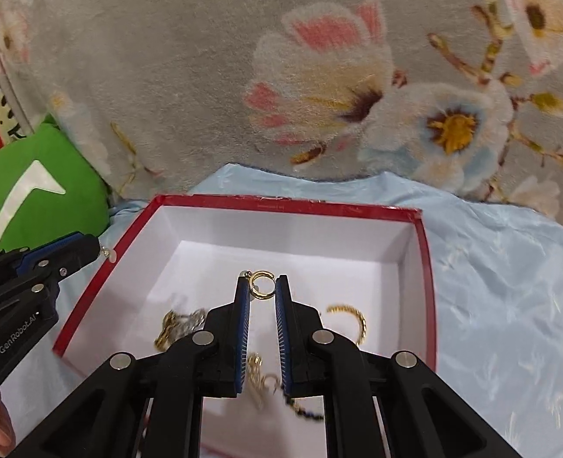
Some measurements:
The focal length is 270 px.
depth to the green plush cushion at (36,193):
13.3 inches.
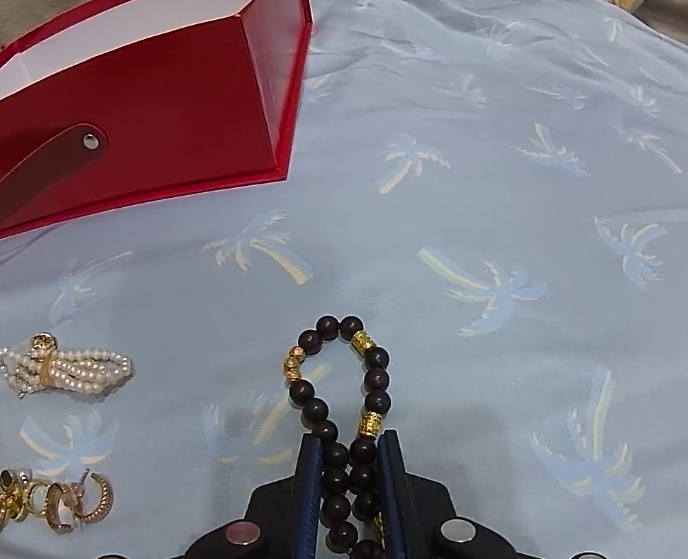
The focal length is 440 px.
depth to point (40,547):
4.1 inches.
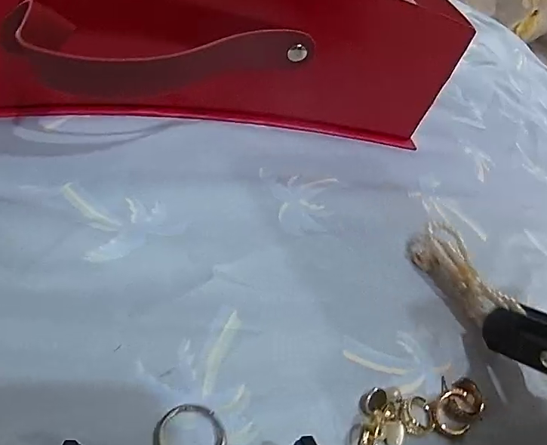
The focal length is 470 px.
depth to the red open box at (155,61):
7.0 inches.
